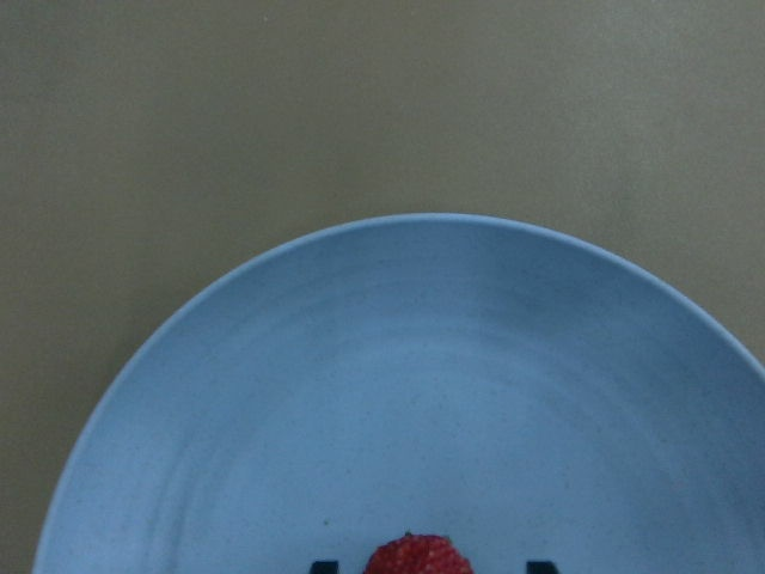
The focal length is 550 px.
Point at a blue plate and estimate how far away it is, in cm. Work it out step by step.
Position in the image: (484, 382)
Endpoints: (399, 217), (399, 535)
Span in pixels = 535 - 217 = 318 px
Real span ≈ 9.8 cm
Distance = focal length × real span / span in pixels = 550 × 9.8 / 318 = 16.9 cm
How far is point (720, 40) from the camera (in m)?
0.205
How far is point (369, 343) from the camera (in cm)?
18.0
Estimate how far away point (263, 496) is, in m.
0.173
